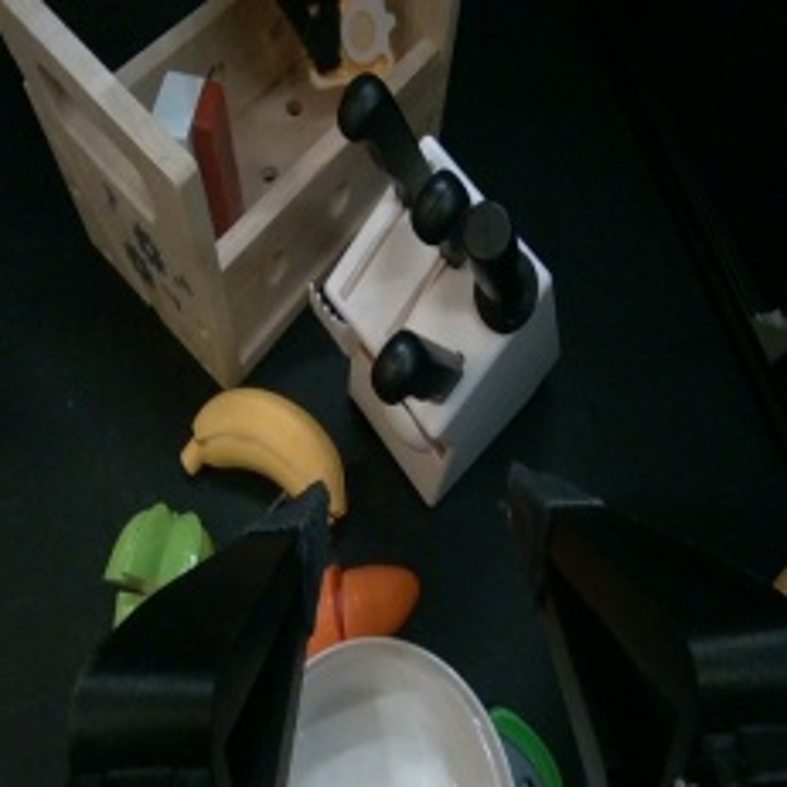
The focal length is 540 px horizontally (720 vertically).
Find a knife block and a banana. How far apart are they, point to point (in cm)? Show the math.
Knife block: pixel (451, 325), depth ~ 20.9 cm
Banana: pixel (264, 441), depth ~ 27.5 cm
Difference across the image ~ 9.5 cm
Depth difference = 27.5 - 20.9 = 6.6 cm
Straight-line distance = sqrt(difference across the image**2 + depth difference**2) = sqrt(9.5**2 + 6.6**2) = 11.6 cm
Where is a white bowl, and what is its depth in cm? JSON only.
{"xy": [383, 768], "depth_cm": 24.4}
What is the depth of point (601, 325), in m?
0.357
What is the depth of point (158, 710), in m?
0.070
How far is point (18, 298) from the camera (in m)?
0.323
